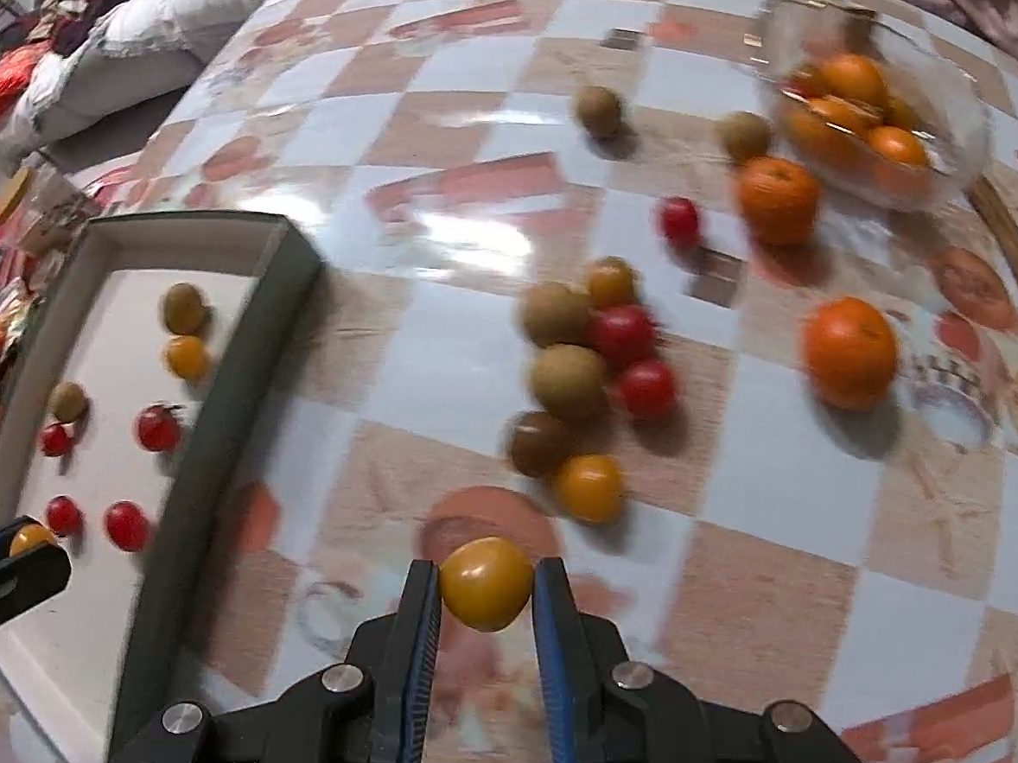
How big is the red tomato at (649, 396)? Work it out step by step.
True span ≈ 1.9 cm
Opposite edges: (639, 362), (657, 418)
Apparent span = √((657 - 639)² + (418 - 362)²) = 59 px
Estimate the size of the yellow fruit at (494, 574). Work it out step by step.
True span ≈ 2.1 cm
Opposite edges: (453, 615), (520, 549)
Apparent span = √((520 - 453)² + (615 - 549)²) = 94 px
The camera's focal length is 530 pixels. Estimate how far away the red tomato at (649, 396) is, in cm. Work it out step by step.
Depth = focal length × true span / apparent span = 530 × 1.9 / 59 = 17.1 cm
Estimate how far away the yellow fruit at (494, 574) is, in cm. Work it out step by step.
Depth = focal length × true span / apparent span = 530 × 2.1 / 94 = 11.8 cm
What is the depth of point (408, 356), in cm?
20.8
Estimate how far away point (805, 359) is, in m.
0.156
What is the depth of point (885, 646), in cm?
13.5
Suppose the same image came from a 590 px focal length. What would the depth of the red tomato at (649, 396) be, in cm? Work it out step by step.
Depth = focal length × true span / apparent span = 590 × 1.9 / 59 = 19.0 cm
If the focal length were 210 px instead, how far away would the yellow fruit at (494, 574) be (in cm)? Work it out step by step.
Depth = focal length × true span / apparent span = 210 × 2.1 / 94 = 4.7 cm
